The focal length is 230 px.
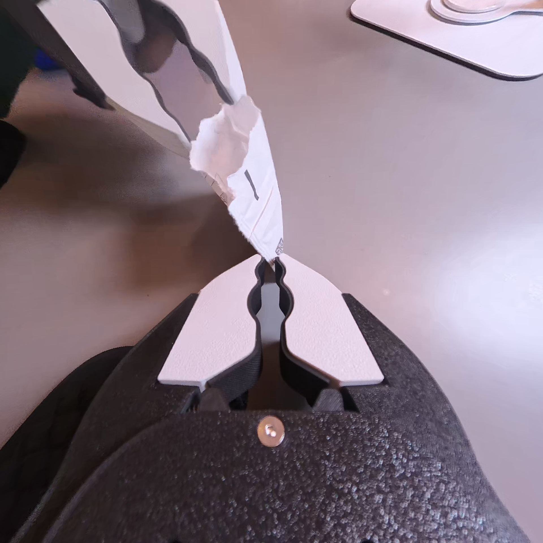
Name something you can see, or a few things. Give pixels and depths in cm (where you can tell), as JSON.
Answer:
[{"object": "bag", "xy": [255, 188], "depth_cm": 10.8}, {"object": "clear dish", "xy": [470, 8]}]

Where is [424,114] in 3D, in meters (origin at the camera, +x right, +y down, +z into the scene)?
(0.138, -0.141, 0.206)

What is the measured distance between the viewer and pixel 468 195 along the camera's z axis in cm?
17.0

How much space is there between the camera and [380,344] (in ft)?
0.24

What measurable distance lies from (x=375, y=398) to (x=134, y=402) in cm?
6.2

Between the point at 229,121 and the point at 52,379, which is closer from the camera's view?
the point at 229,121

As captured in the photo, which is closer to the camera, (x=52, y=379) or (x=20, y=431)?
(x=20, y=431)

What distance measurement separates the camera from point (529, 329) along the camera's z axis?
0.435ft

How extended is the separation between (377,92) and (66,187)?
0.32 metres

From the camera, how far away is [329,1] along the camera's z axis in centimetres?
30.1

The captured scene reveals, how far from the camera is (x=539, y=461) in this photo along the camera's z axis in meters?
0.11

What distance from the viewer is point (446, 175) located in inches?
7.04

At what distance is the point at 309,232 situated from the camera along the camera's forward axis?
17.6 cm

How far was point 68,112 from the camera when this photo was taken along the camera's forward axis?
28.1 cm

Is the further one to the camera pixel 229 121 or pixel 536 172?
pixel 536 172

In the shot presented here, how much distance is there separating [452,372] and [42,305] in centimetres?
29.1

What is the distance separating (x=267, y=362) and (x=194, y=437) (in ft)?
0.32

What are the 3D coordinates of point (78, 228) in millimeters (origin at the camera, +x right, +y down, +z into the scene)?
(-176, -40, 208)
